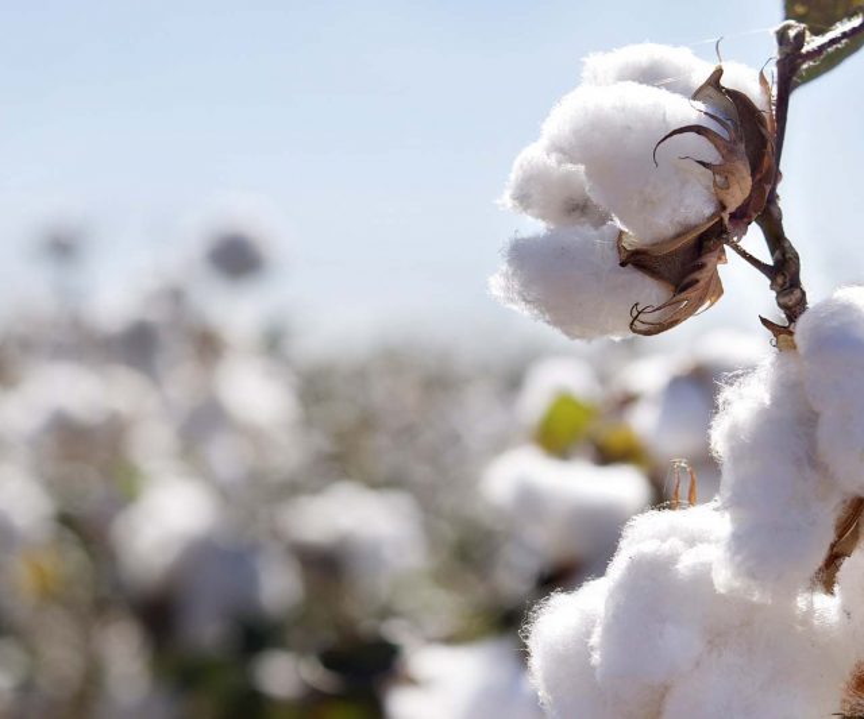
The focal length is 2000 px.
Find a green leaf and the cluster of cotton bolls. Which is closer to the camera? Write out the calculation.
Green leaf: at (564, 424), depth ≈ 113.7 cm
Cluster of cotton bolls: at (612, 188), depth ≈ 50.9 cm
Depths: 50.9 < 113.7
Answer: cluster of cotton bolls
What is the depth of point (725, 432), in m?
0.507
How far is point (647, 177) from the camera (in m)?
0.502
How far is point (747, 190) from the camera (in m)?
0.504
